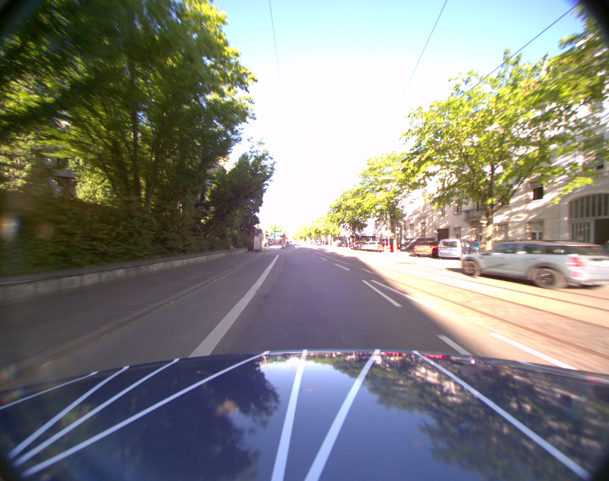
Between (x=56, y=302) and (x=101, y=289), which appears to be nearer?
(x=56, y=302)

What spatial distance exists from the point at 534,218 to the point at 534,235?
6.46ft

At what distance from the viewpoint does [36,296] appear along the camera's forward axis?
5.08 m

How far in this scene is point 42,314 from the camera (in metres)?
4.50

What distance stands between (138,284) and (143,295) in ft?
5.39

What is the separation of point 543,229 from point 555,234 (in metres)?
0.80

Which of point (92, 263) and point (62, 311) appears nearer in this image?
point (62, 311)

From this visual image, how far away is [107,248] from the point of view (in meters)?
8.02

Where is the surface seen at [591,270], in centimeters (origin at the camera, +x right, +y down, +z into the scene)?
(783, 74, 586)

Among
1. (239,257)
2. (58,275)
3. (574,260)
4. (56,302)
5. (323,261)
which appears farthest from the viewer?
(239,257)

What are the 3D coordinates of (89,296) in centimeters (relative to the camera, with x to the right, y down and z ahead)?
(-594, 148, 589)

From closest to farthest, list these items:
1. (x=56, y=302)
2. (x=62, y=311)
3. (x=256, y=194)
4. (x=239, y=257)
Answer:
(x=62, y=311) → (x=56, y=302) → (x=256, y=194) → (x=239, y=257)

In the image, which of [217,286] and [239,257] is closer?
[217,286]

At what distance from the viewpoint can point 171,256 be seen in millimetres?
11181

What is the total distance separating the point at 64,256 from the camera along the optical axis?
20.6 feet

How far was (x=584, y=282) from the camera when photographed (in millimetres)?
5887

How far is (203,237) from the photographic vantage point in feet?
53.4

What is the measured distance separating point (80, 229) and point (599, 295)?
14793 millimetres

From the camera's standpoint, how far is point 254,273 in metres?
10.9

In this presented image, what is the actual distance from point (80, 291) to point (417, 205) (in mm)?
34890

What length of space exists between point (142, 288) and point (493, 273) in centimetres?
1302

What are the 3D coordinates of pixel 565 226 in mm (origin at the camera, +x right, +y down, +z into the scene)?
(17864, -1152, 14714)

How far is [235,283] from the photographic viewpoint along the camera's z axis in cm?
853
